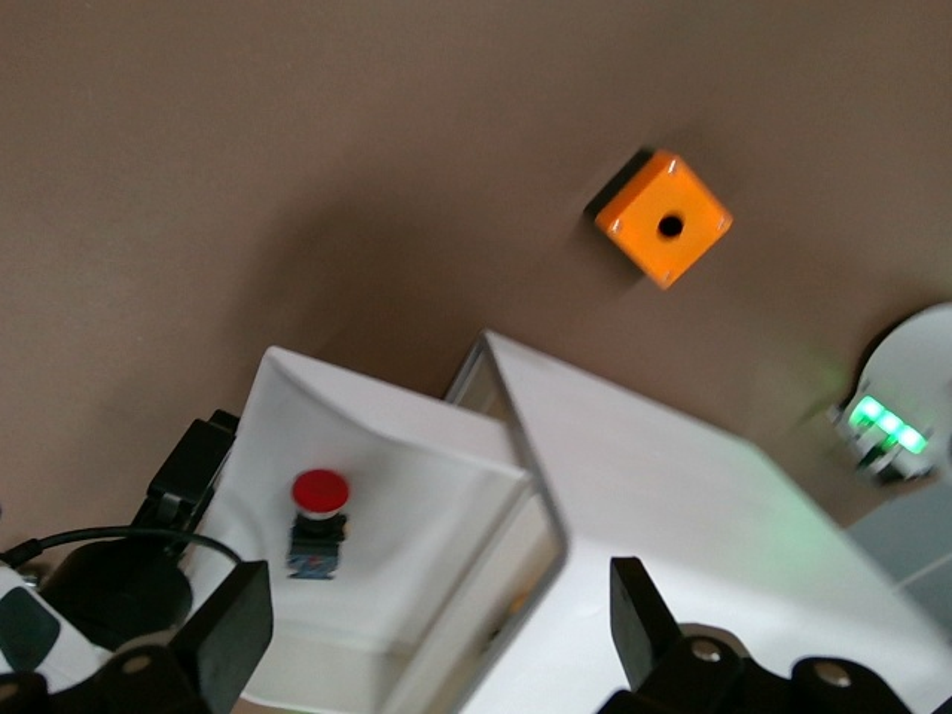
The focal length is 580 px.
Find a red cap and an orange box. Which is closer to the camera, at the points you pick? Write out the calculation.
Red cap: pixel (322, 491), depth ≈ 40.2 cm
Orange box: pixel (656, 208), depth ≈ 44.5 cm
Compare the depths: 40.2 < 44.5
Closer to the camera: red cap
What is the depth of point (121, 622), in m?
0.336
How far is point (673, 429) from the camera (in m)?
0.557
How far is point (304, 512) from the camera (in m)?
0.400
